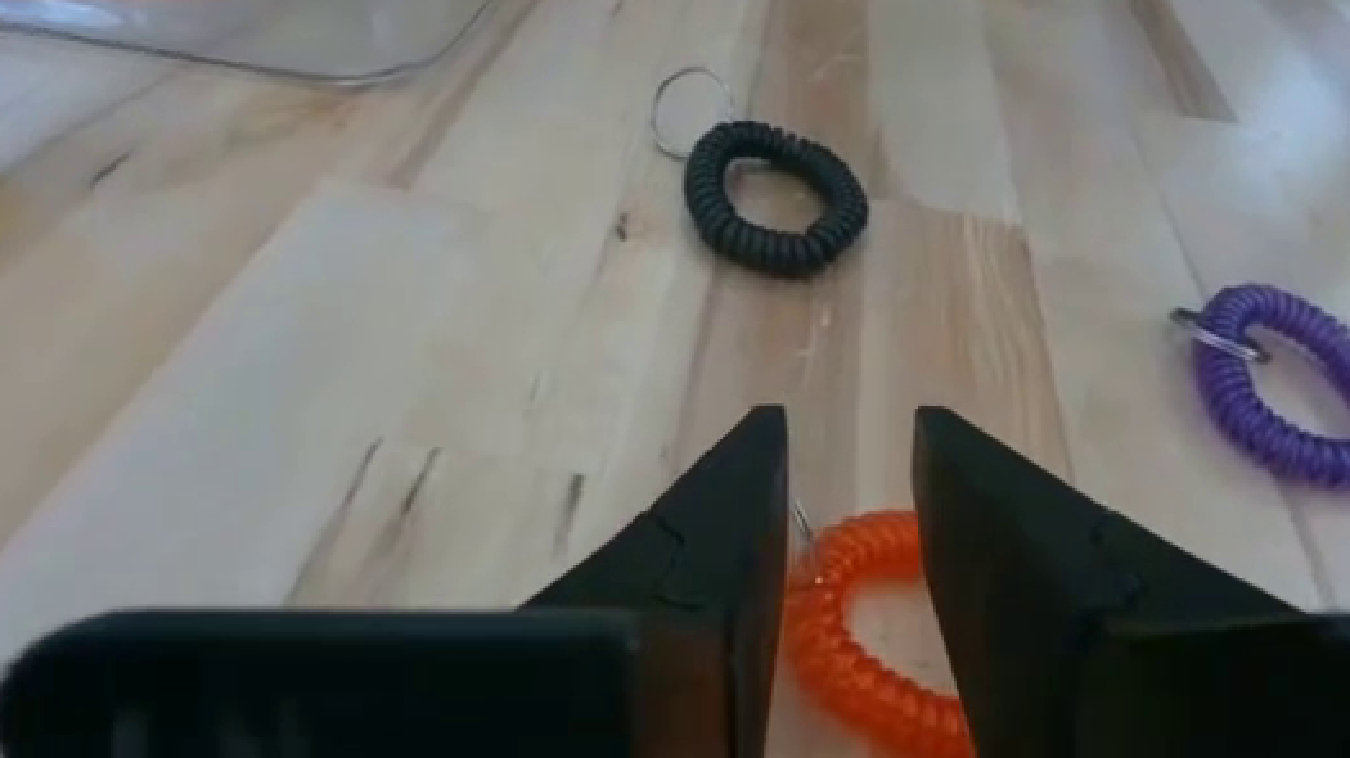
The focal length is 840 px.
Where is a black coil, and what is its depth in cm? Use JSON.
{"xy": [777, 253], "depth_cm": 19.1}
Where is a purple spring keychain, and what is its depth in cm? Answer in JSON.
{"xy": [1307, 458], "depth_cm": 16.7}
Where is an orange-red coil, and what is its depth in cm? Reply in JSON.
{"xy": [867, 551], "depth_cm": 13.9}
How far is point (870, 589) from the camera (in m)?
0.14
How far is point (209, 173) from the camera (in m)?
0.19
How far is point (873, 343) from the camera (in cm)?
18.3
